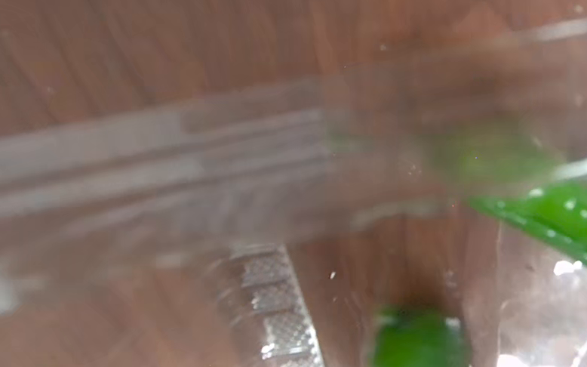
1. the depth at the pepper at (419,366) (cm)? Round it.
Its depth is about 9 centimetres.
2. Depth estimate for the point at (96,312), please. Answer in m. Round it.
It's about 0.12 metres away.
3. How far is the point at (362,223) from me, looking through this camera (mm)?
The camera is 98 millimetres from the point at (362,223).
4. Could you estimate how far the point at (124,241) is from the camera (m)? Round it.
It's 0.11 metres away.
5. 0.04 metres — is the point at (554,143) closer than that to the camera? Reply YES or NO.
NO
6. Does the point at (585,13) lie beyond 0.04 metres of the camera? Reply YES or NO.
YES
